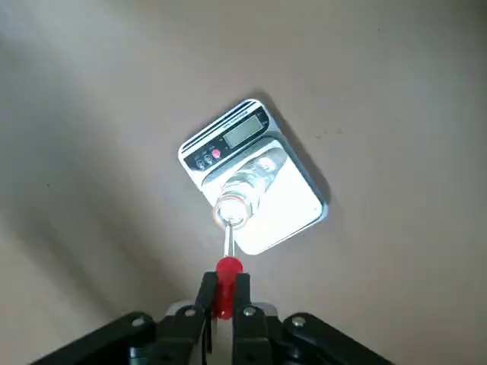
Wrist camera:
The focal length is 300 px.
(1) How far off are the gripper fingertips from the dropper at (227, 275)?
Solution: About 0.8 centimeters.
